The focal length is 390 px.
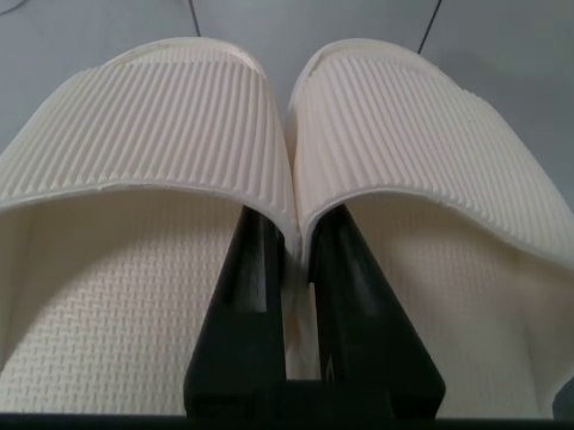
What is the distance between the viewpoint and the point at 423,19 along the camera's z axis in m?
0.263

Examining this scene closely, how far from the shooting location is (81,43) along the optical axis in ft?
2.899

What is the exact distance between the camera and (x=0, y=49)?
90.3 centimetres

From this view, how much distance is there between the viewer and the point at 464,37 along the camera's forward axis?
25.6cm

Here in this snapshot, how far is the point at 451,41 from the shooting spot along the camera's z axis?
26.0 cm
